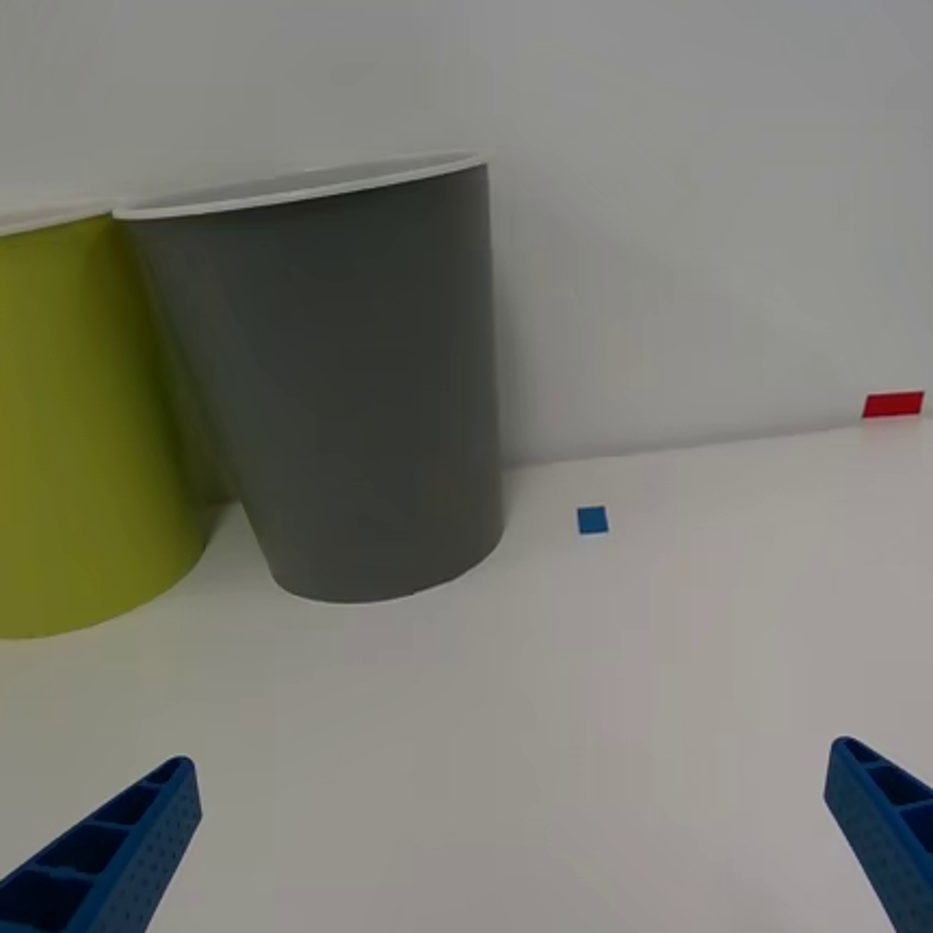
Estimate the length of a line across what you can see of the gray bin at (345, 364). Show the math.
Real span ≈ 16.6 cm
Edge pixels: (203, 409), (495, 360)
Span in the image = √((495 - 203)² + (409 - 360)²) = 296 px
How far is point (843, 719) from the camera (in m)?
0.368
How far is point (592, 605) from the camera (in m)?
0.472
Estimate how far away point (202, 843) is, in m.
0.346
